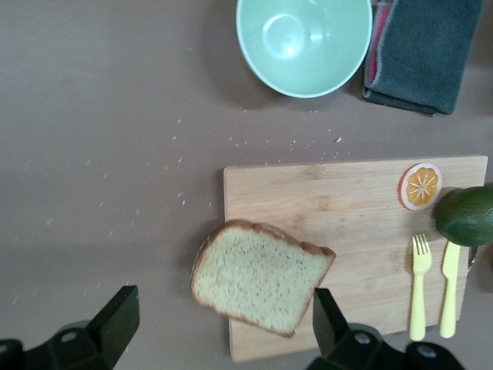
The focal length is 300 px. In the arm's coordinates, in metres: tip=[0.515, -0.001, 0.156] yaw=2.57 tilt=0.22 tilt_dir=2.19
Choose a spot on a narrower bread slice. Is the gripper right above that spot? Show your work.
Narrower bread slice: pixel (257, 275)
Spot straight below the gripper: (204, 212)
Offset right in the image ≈ 0.051 m
Offset up in the image ≈ -0.065 m
Image right, in the arm's axes = (cos(yaw), sin(yaw)) = (cos(2.57), sin(2.57)) = (-0.841, 0.541)
Image up, in the arm's axes = (-sin(yaw), cos(yaw)) = (-0.541, -0.841)
Move = offset right × image right + offset up × image up = 0.051 × (-0.841, 0.541) + (-0.065) × (-0.541, -0.841) = (-0.008, 0.082) m
New position = tip + move = (0.515, -0.001) + (-0.008, 0.082) = (0.507, 0.081) m
Distance to move = √((-0.008)² + 0.082²) = 0.082 m
Lined up (within 0.02 m)? 0.082 ≥ 0.02, so no
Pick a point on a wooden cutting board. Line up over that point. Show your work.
Wooden cutting board: pixel (341, 206)
Spot straight below the gripper: (204, 212)
Offset right in the image ≈ 0.153 m
Offset up in the image ≈ 0.001 m
Image right, in the arm's axes = (cos(yaw), sin(yaw)) = (cos(2.57), sin(2.57)) = (-0.841, 0.541)
Image up, in the arm's axes = (-sin(yaw), cos(yaw)) = (-0.541, -0.841)
Move = offset right × image right + offset up × image up = 0.153 × (-0.841, 0.541) + 0.001 × (-0.541, -0.841) = (-0.129, 0.082) m
New position = tip + move = (0.515, -0.001) + (-0.129, 0.082) = (0.386, 0.081) m
Distance to move = √((-0.129)² + 0.082²) = 0.153 m
Lined up before moving (within 0.02 m)? 0.153 ≥ 0.02, so no
